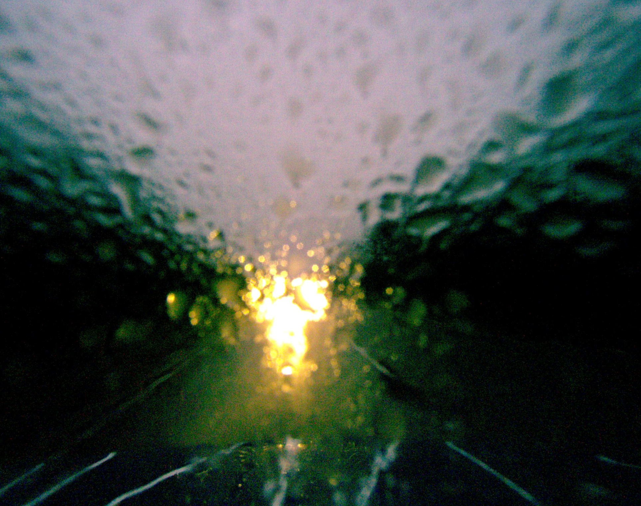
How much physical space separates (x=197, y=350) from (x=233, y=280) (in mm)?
30628

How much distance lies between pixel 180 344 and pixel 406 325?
818cm

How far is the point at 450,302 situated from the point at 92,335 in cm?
1800

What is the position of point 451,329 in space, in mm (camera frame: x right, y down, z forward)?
(4540, 2674, 10796)

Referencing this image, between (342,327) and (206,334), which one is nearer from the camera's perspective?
(206,334)

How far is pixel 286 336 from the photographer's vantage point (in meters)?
8.90

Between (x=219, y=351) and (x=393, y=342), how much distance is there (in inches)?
191

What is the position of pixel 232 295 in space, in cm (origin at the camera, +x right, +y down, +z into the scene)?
(-1130, 531, 3741)

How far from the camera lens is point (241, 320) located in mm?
14901

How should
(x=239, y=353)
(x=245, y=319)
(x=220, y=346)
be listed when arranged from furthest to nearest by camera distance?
(x=245, y=319) → (x=220, y=346) → (x=239, y=353)

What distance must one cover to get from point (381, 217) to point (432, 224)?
1105cm

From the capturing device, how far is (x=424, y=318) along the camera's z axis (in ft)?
45.1

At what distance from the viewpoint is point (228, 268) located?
1748 inches

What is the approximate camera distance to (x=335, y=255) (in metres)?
66.9

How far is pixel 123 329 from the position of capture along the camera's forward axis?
11654mm

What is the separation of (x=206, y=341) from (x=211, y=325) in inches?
153

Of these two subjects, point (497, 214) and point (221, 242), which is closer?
point (497, 214)

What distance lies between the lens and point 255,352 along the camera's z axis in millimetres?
7359

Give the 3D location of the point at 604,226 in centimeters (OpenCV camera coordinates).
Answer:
(911, -78, 1079)

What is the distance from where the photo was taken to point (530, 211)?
1625 cm

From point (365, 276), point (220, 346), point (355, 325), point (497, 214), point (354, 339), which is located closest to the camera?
point (220, 346)

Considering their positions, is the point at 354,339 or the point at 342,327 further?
the point at 342,327

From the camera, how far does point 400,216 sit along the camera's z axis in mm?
30989
